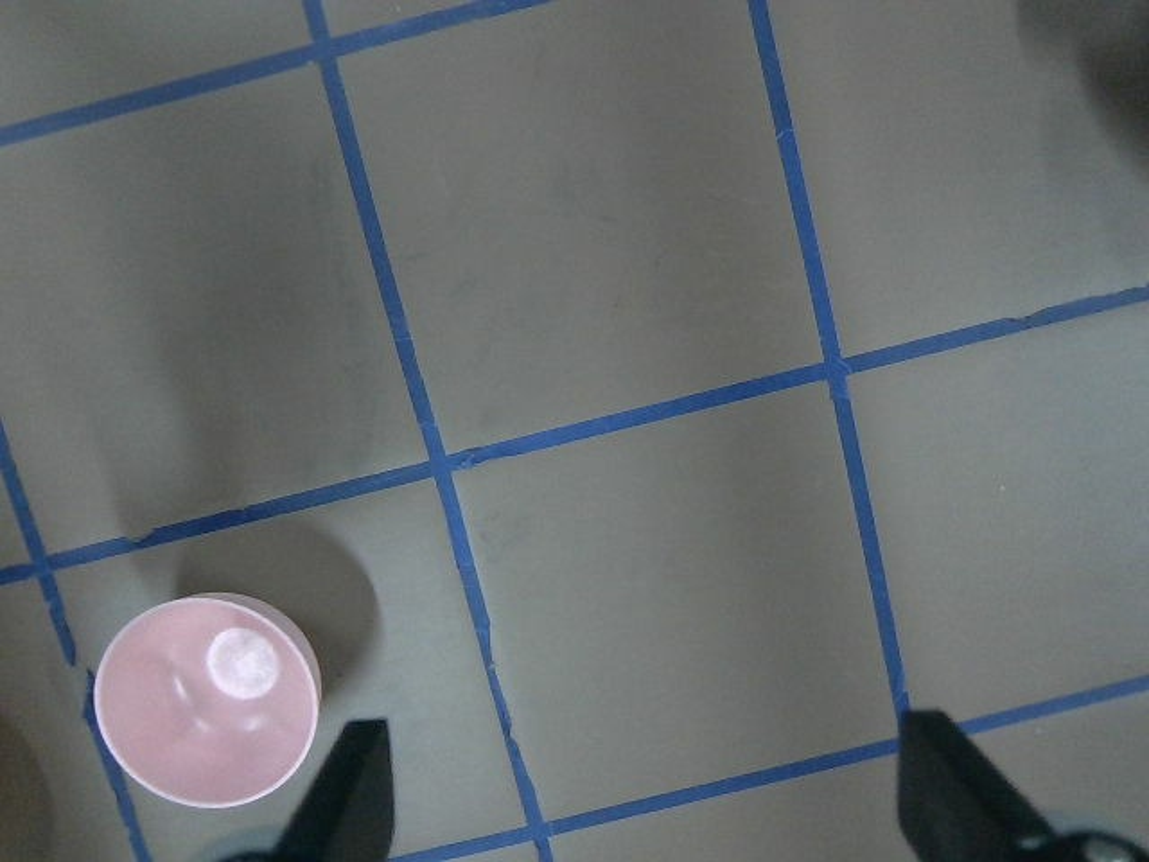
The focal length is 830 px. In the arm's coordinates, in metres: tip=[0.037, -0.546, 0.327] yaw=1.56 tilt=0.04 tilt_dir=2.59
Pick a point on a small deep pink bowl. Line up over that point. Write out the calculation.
Small deep pink bowl: pixel (205, 695)
Spot straight below the gripper: (593, 492)
Offset right in the image ≈ -0.237 m
Offset up in the image ≈ -0.119 m
Image right, in the arm's axes = (cos(yaw), sin(yaw)) = (cos(1.56), sin(1.56)) = (0.011, 1.000)
Image up, in the arm's axes = (-sin(yaw), cos(yaw)) = (-1.000, 0.011)
Move = offset right × image right + offset up × image up = -0.237 × (0.011, 1.000) + (-0.119) × (-1.000, 0.011) = (0.116, -0.238) m
Goal = tip + move = (0.037, -0.546) + (0.116, -0.238) = (0.153, -0.784) m
Distance to move = √(0.116² + (-0.238)²) = 0.265 m
Lined up to begin with (within 0.02 m)? 0.265 ≥ 0.02, so no
